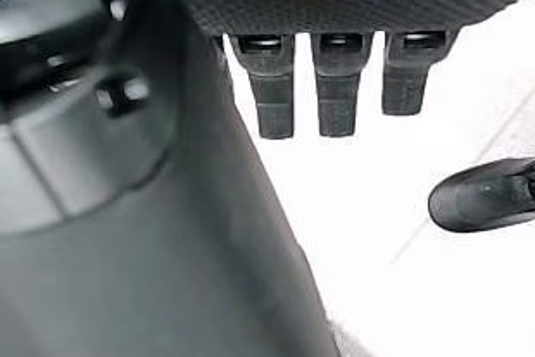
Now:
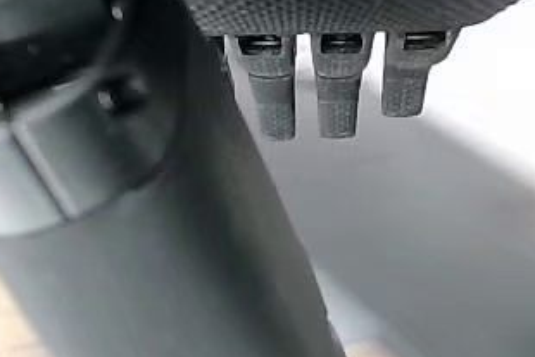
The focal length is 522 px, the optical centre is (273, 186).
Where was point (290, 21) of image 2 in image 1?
on the gripper
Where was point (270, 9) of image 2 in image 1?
on the gripper
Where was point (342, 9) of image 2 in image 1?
on the gripper
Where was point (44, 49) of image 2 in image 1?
on the gripper
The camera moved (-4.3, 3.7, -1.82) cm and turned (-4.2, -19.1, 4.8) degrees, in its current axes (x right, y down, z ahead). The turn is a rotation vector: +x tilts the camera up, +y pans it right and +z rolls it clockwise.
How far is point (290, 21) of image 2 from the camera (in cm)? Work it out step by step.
Match in image 1: it moves with the camera, so can't triangulate
Depth by eye ~ 8.8 cm
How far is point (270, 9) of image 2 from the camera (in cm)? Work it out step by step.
Match in image 1: it moves with the camera, so can't triangulate
Depth by eye ~ 8.1 cm
